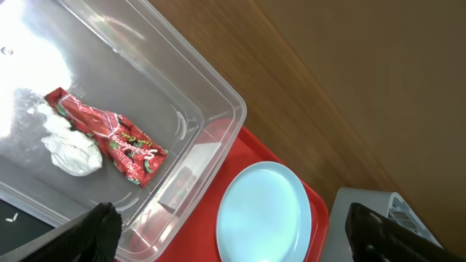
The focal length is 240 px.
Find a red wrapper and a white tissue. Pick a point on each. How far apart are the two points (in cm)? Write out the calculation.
Red wrapper: at (109, 138), depth ~ 26.1 cm
White tissue: at (73, 148), depth ~ 22.5 cm
Offset in the image plane ~ 1.9 cm
Depth offset = 26.1 - 22.5 = 3.6 cm
Total distance = sqrt(offset in the image plane**2 + depth offset**2) = sqrt(1.9**2 + 3.6**2) = 4.1 cm
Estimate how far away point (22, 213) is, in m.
0.223
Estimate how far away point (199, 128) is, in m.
0.332
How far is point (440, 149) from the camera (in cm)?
50.6
